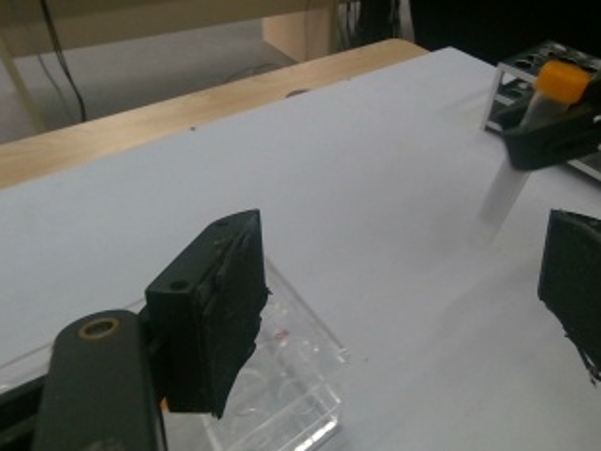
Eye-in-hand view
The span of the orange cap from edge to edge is two centimetres.
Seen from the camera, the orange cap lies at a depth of nineteen centimetres.
